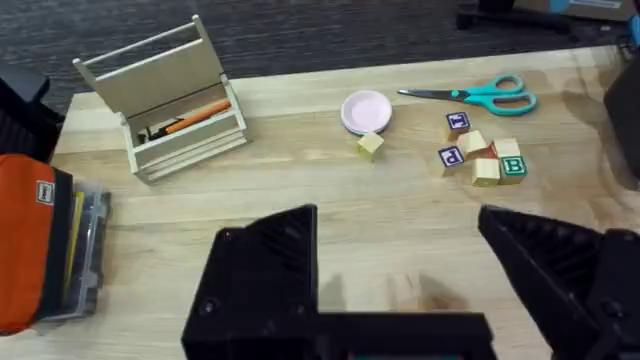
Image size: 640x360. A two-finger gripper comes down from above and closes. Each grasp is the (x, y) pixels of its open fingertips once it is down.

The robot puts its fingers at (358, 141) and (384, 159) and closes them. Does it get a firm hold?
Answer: Yes

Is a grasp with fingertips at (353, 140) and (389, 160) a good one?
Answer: Yes

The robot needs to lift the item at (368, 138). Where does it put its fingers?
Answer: [[355, 141], [386, 159]]

